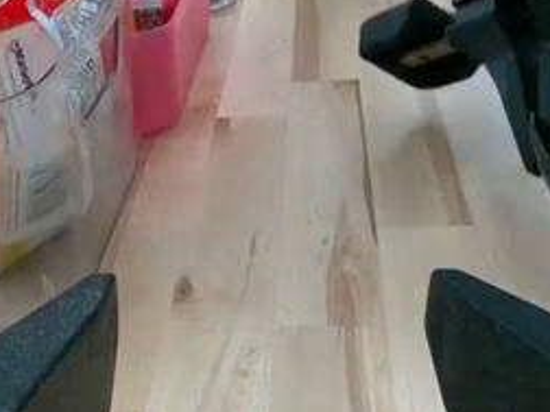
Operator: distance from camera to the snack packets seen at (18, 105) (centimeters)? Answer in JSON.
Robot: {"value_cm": 25.3}
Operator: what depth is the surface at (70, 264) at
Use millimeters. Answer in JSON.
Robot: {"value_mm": 320}
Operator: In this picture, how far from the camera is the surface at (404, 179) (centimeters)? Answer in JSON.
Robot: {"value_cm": 36.4}
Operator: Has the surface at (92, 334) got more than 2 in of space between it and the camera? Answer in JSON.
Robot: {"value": true}
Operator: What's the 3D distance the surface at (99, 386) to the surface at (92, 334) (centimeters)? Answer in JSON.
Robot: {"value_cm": 0.8}
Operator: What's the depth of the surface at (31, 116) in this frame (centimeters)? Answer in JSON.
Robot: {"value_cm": 26.0}
